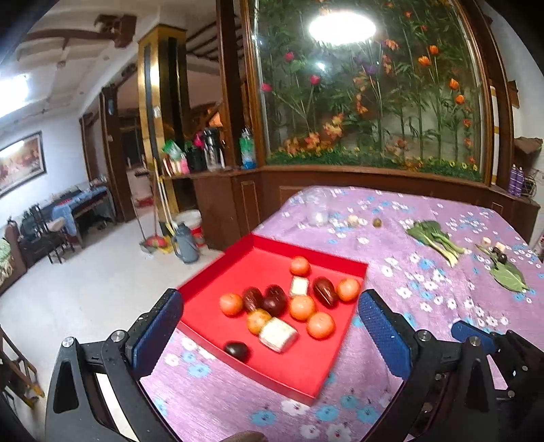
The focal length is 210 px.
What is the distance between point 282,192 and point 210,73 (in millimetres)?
3362

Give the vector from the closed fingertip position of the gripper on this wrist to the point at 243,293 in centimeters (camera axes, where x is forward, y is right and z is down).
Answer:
(15.5, -3.9, 5.7)

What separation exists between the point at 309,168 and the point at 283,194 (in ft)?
0.966

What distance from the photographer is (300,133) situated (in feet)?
4.598

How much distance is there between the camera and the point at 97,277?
160.9 cm

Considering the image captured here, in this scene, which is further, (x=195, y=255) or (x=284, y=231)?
(x=195, y=255)

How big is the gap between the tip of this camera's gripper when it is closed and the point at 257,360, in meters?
0.142

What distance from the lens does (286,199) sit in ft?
5.228

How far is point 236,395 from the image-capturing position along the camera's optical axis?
16.8cm

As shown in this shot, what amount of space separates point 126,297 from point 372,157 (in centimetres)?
218.6

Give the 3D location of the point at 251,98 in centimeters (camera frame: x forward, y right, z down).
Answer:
(135.5, -15.1, -98.5)

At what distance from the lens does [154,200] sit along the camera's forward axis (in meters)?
2.043

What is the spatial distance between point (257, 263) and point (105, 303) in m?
1.759

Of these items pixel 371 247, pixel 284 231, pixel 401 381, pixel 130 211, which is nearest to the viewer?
pixel 401 381

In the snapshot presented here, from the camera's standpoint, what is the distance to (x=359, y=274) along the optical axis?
1.065 ft

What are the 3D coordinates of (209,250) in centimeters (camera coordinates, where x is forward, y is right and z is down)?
(195.4, -59.3, 20.2)

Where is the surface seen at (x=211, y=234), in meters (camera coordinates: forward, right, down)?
(1.882, -0.549, 0.052)

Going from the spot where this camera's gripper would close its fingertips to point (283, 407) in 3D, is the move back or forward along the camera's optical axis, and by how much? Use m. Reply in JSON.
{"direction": "forward", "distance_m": 0.024}

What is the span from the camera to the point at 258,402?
161 millimetres

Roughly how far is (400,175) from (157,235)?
7.744 feet

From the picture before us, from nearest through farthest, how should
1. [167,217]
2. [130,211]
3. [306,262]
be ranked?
[306,262], [167,217], [130,211]

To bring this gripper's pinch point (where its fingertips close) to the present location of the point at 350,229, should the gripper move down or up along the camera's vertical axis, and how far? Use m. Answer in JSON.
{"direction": "up", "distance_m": 0.033}

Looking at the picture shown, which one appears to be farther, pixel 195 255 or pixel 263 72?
pixel 195 255

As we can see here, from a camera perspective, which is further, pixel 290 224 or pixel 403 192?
pixel 403 192

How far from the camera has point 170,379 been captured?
179mm

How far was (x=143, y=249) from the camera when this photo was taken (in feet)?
6.653

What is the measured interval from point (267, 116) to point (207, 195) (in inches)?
32.09
